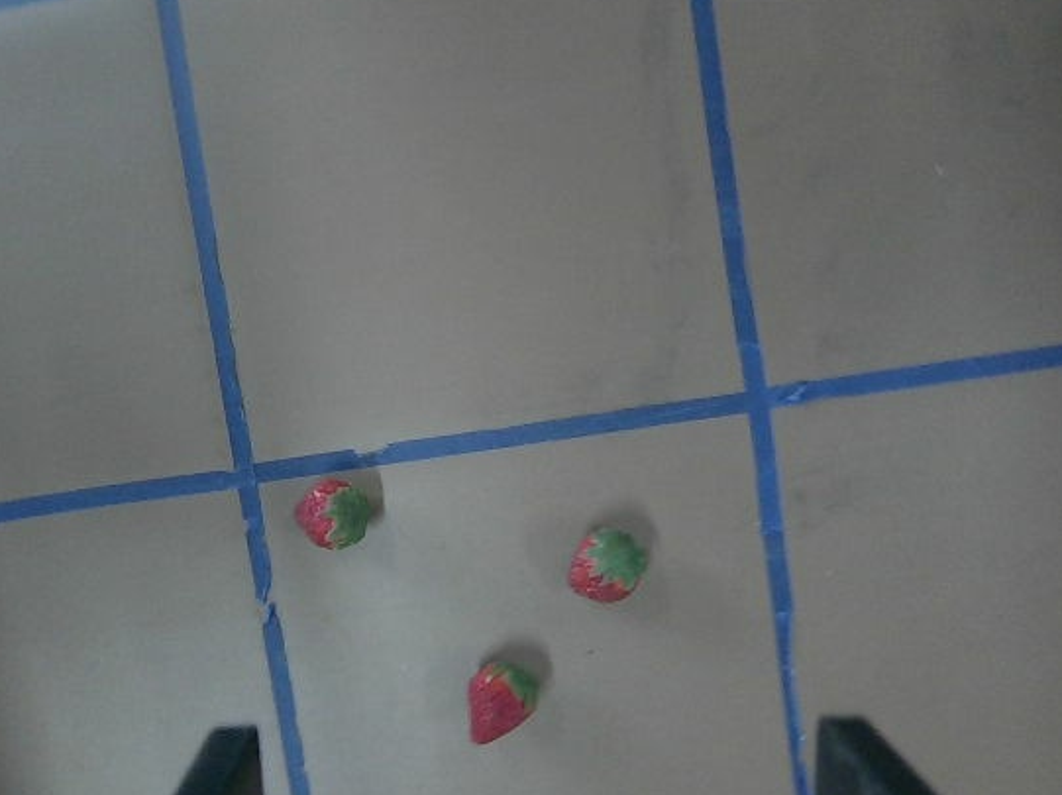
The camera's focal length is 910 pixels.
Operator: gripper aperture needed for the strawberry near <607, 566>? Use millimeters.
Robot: 29 millimeters
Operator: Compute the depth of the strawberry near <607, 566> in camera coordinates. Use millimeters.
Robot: 402 millimeters
